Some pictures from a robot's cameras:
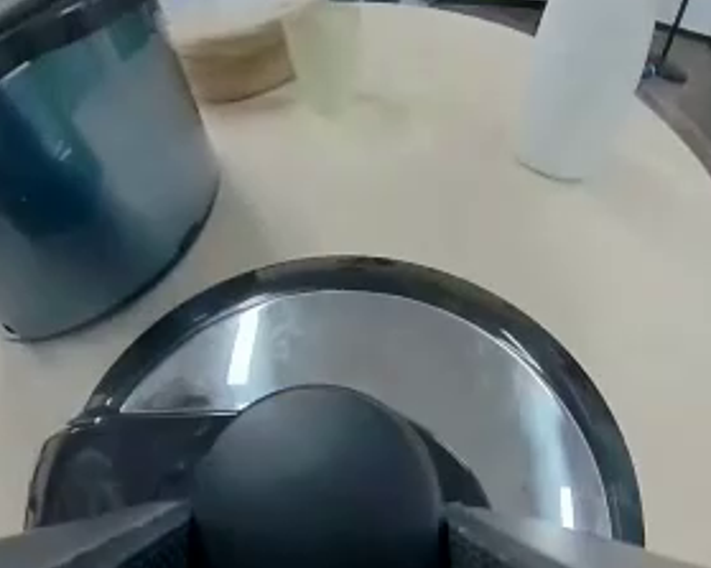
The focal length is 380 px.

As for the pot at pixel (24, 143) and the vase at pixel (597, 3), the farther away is the vase.
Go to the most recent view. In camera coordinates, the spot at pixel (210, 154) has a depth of 282 mm.
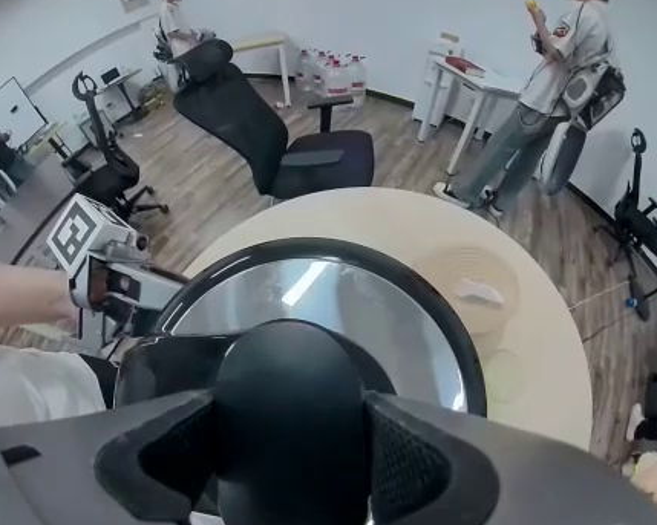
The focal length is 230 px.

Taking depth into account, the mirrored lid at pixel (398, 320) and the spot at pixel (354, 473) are 94 mm apart.
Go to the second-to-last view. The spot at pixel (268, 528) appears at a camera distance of 85 mm.
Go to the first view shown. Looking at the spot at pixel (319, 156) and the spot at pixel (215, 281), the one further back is the spot at pixel (319, 156).
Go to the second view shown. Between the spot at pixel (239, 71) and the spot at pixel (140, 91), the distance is 3928 mm.
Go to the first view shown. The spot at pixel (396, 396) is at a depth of 147 mm.
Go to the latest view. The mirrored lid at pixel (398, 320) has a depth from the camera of 147 mm.
